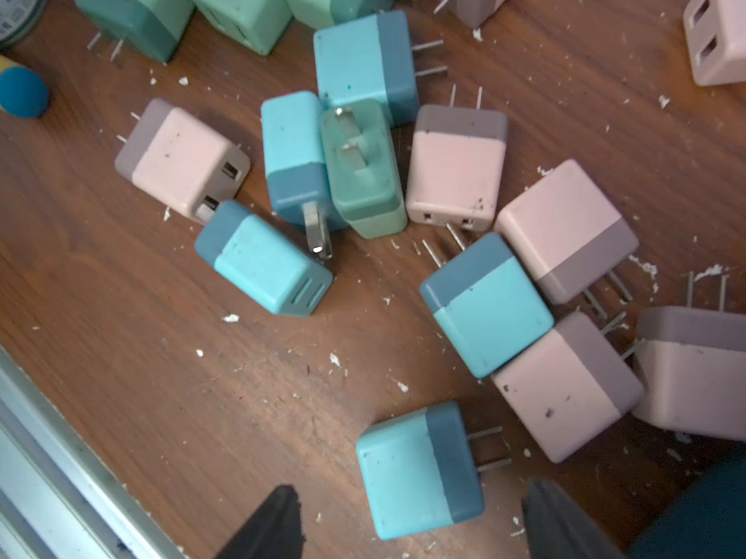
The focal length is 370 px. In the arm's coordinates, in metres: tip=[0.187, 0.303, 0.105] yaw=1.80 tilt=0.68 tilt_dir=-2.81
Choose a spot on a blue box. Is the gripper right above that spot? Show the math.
Blue box: at (415, 455)
Going straight down, the gripper lands at: (417, 456)
Offset right in the image: about -0.001 m
Offset up in the image: about 0.000 m
Image right, in the arm's axes = (cos(yaw), sin(yaw)) = (cos(1.80), sin(1.80)) = (-0.227, 0.974)
Image up, in the arm's axes = (-sin(yaw), cos(yaw)) = (-0.974, -0.227)
Move = offset right * image right + offset up * image up = -0.001 * (-0.227, 0.974) + 0.000 * (-0.974, -0.227) = (0.000, -0.001) m
Target = tip + move = (0.187, 0.303) + (0.000, -0.001) = (0.187, 0.302) m
Length of the move = sqrt(0.000^2 + (-0.001)^2) = 0.001 m
Lined up (within 0.02 m)? 0.001 < 0.02, so yes
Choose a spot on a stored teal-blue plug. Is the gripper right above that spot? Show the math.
Stored teal-blue plug: at (240, 245)
Going straight down, the gripper lands at: (417, 456)
Offset right in the image: about -0.076 m
Offset up in the image: about 0.083 m
Image right, in the arm's axes = (cos(yaw), sin(yaw)) = (cos(1.80), sin(1.80)) = (-0.227, 0.974)
Image up, in the arm's axes = (-sin(yaw), cos(yaw)) = (-0.974, -0.227)
Move = offset right * image right + offset up * image up = -0.076 * (-0.227, 0.974) + 0.083 * (-0.974, -0.227) = (-0.064, -0.093) m
Target = tip + move = (0.187, 0.303) + (-0.064, -0.093) = (0.123, 0.210) m
Length of the move = sqrt((-0.064)^2 + (-0.093)^2) = 0.113 m
Lined up (within 0.02 m)? 0.113 >= 0.02, so no
